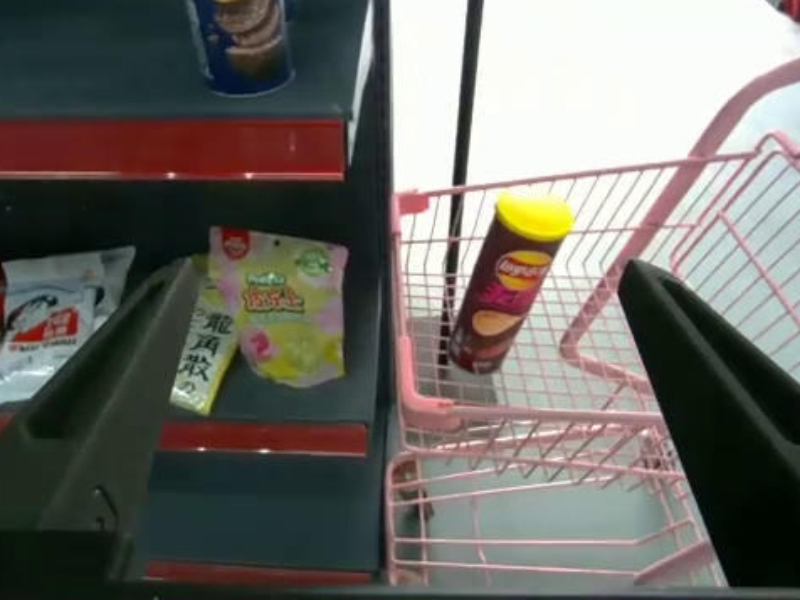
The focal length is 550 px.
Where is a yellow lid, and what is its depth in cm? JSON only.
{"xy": [535, 214], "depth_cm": 48.3}
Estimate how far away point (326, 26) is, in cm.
47.2
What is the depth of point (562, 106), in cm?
229.5
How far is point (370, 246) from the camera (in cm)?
84.3
